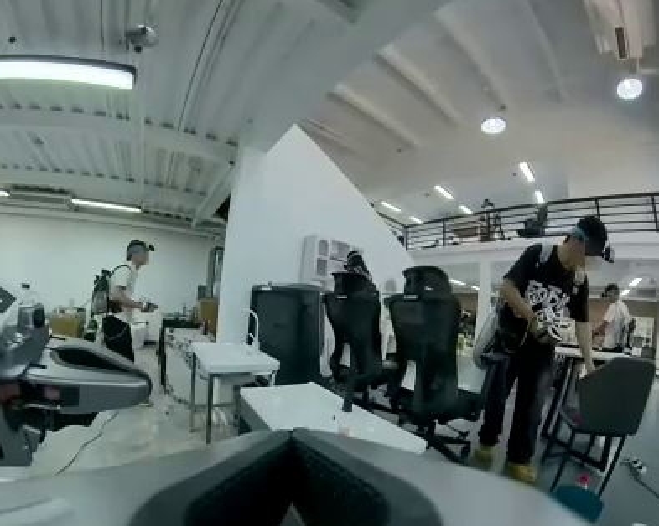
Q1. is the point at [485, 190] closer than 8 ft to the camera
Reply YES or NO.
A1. NO

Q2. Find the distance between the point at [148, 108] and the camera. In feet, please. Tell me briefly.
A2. Depth: 6.0 ft.

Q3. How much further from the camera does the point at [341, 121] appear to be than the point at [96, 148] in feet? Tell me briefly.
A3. I'd say 13.5 ft.

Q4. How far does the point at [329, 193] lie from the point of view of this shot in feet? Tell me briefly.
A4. The camera is 12.4 ft from the point at [329, 193].

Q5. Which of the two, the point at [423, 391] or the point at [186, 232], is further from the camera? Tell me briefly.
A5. The point at [186, 232] is further away.

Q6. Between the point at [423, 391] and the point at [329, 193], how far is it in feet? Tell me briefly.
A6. They're about 10.2 ft apart.

